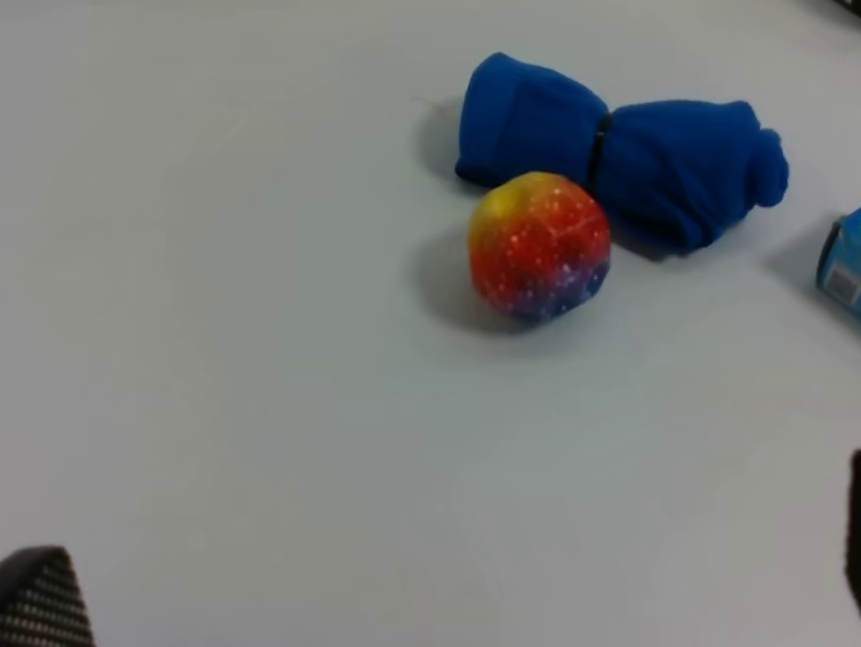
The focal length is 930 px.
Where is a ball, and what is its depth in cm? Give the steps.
Location: (538, 247)
Opposite edges: (539, 172), (539, 319)
Size in pixels = 319 - 172 = 147 px
Actual size ≈ 6.5 cm
Distance = focal length * actual size / size in pixels = 930 * 6.5 / 147 = 41.1 cm
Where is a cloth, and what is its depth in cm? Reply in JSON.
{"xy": [619, 158], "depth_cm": 43.9}
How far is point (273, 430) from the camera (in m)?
0.39
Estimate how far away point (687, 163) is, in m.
0.43
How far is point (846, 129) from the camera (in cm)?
53.0
